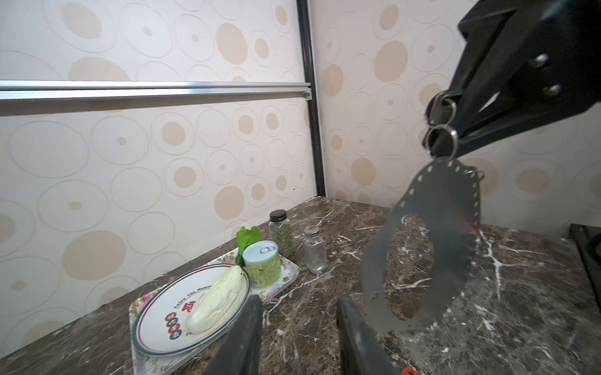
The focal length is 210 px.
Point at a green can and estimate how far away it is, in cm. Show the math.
Location: (261, 257)
Endpoints: (244, 268), (280, 261)
Span in the image = √((280 − 244)² + (268 − 261)²) = 37 px
Real span ≈ 7.1 cm
Depth = focal length × real span ÷ span in the image = 210 × 7.1 ÷ 37 = 40.3 cm
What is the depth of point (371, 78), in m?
0.708
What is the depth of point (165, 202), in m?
0.566
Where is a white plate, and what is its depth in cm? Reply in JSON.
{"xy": [161, 336], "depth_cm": 34.6}
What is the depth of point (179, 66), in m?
0.553
